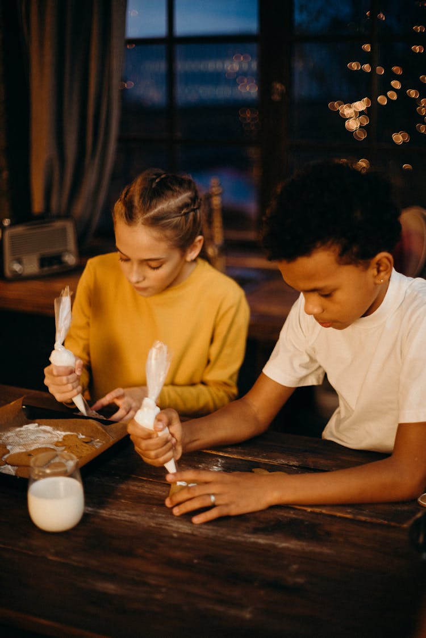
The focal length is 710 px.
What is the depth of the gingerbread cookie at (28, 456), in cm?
140.2
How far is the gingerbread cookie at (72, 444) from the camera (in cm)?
147.2
